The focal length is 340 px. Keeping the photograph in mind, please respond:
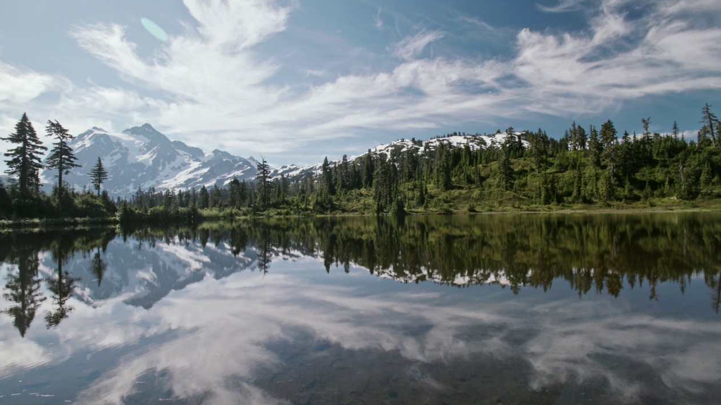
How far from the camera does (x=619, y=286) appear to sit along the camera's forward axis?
13339 millimetres

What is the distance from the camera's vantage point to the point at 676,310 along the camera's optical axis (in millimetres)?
10520

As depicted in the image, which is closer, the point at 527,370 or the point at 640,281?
the point at 527,370

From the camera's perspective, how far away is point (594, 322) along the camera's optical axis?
983 cm

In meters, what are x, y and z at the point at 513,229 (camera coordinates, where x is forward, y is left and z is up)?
(41.32, -18.52, -3.23)

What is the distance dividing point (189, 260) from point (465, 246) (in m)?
20.7

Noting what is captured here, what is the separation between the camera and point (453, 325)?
10.0 m

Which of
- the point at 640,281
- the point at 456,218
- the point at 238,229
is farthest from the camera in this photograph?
the point at 456,218

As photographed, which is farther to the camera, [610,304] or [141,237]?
[141,237]

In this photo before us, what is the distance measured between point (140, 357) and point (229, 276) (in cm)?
1097

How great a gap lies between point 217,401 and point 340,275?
38.7ft

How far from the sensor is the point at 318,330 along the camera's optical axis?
10196 millimetres

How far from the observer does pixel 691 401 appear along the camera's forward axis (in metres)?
5.98

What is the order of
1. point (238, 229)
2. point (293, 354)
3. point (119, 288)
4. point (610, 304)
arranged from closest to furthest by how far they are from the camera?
point (293, 354) → point (610, 304) → point (119, 288) → point (238, 229)

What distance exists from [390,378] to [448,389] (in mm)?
1182

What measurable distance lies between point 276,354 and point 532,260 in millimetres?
15984

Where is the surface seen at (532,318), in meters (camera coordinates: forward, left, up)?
(10.25, -5.14, -3.49)

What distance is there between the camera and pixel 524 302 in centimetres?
1188

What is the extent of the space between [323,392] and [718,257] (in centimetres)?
2353

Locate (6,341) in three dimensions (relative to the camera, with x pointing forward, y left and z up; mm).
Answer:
(10225, 10496, -4127)

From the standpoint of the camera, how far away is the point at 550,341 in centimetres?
870

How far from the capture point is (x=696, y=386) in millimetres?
6456

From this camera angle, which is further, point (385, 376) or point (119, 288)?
point (119, 288)
